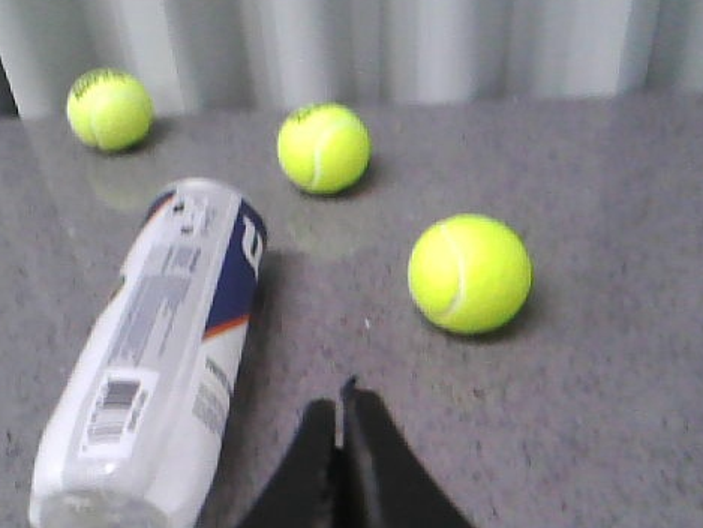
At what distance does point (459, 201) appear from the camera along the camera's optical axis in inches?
21.10

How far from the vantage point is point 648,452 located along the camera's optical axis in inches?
14.00

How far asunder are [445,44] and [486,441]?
1.308 ft

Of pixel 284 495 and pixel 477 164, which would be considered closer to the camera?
pixel 284 495

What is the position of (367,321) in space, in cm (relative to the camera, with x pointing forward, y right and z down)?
(43.6, 1.0, 3.4)

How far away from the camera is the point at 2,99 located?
0.715m

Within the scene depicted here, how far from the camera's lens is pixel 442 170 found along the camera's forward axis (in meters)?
0.573

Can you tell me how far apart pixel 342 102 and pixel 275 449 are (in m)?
0.408

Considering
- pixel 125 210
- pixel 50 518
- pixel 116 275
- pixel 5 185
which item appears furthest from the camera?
pixel 5 185

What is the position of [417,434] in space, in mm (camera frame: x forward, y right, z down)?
(369, 33, 84)

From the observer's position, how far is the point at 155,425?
301 mm

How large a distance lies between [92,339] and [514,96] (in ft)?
1.619

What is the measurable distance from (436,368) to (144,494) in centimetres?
17.5

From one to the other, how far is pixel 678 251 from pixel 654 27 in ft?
0.894

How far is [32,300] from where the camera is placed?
1.537 feet

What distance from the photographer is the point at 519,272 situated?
39.6cm

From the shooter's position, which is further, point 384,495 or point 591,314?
point 591,314

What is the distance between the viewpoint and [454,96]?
2.224ft

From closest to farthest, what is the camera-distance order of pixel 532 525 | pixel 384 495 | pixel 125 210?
pixel 384 495 → pixel 532 525 → pixel 125 210

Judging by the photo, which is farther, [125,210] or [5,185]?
[5,185]

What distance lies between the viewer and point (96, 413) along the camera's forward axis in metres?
0.300

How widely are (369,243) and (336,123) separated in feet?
0.300

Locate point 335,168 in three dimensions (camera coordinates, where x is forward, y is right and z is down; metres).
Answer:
(0.523, -0.012, -0.068)
